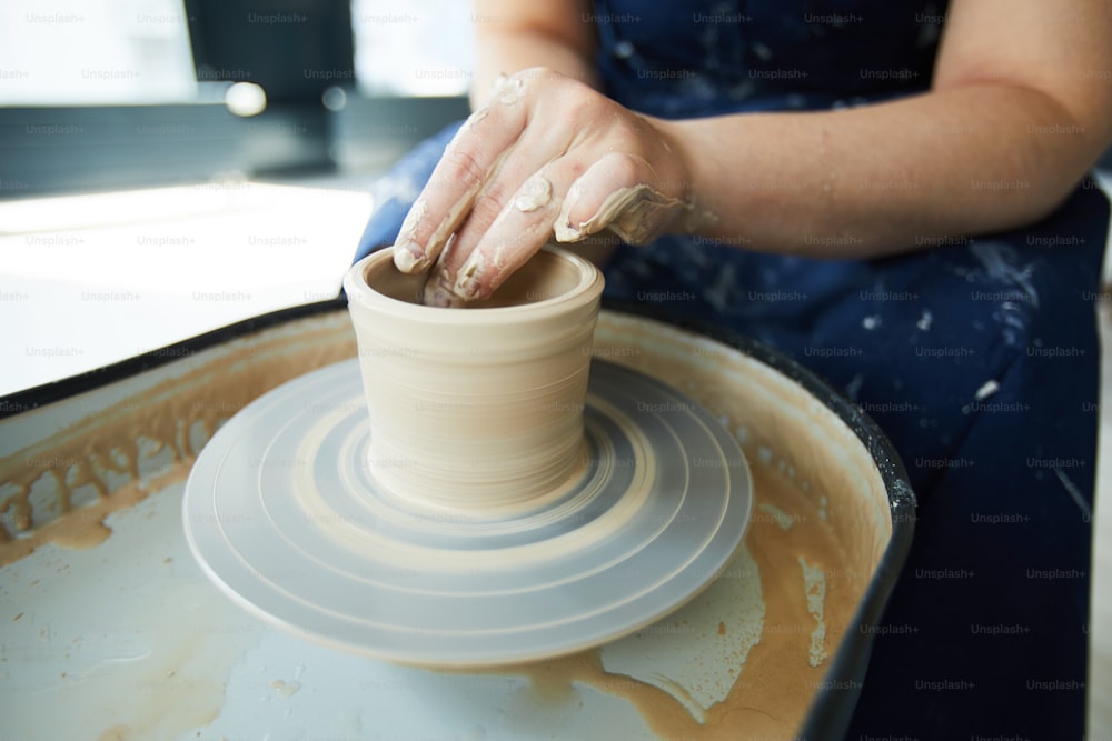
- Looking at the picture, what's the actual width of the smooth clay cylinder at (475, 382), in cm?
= 13.1
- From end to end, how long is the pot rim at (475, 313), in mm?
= 119
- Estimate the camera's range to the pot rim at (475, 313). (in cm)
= 42.1
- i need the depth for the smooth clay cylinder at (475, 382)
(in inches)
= 17.2
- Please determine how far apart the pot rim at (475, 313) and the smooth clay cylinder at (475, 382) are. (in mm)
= 35
